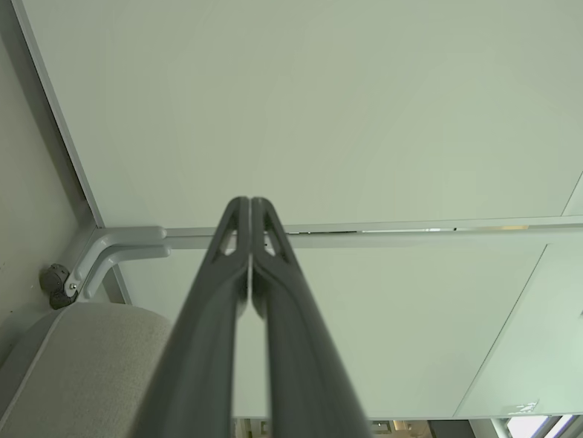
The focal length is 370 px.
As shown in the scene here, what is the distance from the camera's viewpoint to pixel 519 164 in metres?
0.850

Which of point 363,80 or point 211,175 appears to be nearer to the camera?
point 363,80

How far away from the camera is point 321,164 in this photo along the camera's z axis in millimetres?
820

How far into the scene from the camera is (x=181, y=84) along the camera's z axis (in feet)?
2.215

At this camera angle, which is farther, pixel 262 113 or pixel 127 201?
pixel 127 201

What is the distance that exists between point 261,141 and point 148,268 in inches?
19.79

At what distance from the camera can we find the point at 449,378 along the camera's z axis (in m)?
1.424

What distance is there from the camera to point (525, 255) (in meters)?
1.042

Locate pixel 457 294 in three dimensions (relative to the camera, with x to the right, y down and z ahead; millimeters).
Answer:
(465, 212, 1131)

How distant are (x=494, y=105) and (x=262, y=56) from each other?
461mm

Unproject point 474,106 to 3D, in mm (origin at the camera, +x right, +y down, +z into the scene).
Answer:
(357, -221, 753)

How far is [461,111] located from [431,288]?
535 mm

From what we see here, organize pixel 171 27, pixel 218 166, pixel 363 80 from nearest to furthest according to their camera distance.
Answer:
pixel 171 27 < pixel 363 80 < pixel 218 166

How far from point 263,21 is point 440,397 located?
1476 mm

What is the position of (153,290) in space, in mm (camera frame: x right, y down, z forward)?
(-403, 211, 1049)

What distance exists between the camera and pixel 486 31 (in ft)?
2.154

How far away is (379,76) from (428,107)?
123 mm

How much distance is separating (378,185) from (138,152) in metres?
0.545

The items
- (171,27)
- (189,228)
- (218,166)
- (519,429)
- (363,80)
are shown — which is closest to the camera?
(171,27)

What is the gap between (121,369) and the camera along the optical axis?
57.4cm

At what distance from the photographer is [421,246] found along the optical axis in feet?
3.281

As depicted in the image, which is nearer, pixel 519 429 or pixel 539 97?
pixel 539 97

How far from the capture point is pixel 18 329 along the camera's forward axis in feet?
2.184
